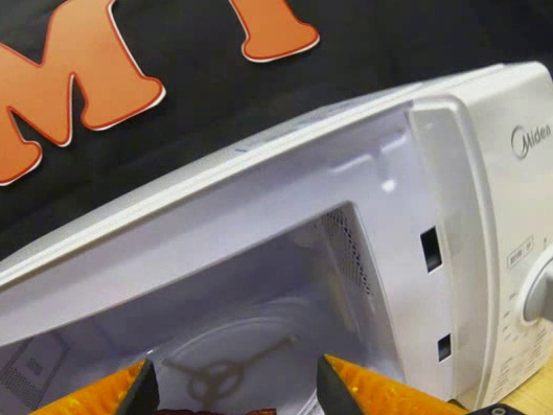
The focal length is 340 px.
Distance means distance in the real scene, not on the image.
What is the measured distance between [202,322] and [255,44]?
0.500 metres

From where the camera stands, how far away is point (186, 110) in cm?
50.6

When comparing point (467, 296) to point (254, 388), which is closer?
point (467, 296)

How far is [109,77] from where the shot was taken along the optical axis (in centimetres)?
46.2

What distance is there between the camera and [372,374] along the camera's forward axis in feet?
0.388

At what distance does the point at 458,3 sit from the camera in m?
0.599

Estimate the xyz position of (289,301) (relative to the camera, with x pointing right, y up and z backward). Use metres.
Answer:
(0.016, -0.116, -0.351)

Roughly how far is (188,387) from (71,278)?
0.229m

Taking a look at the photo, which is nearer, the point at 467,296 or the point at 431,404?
the point at 431,404

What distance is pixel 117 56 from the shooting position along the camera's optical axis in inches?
18.07

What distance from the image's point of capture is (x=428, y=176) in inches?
4.79

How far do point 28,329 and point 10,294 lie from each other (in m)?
0.019

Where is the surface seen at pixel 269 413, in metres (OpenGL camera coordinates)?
(0.000, -0.166, -0.196)

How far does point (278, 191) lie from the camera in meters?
0.105

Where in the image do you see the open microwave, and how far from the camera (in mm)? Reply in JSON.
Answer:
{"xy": [457, 250], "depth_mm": 129}

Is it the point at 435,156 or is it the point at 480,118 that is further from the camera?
the point at 435,156

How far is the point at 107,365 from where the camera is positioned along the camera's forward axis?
30.8 cm

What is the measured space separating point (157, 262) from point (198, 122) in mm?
458
